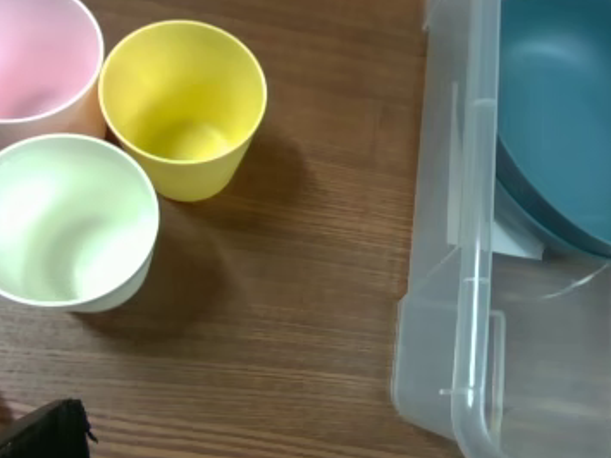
In the camera view, is neither 'the gripper is left of the yellow cup' nor 'the yellow cup is right of the gripper' false?
no
Were the yellow cup dragged directly away from the gripper, would it drift left or right in this view?
left
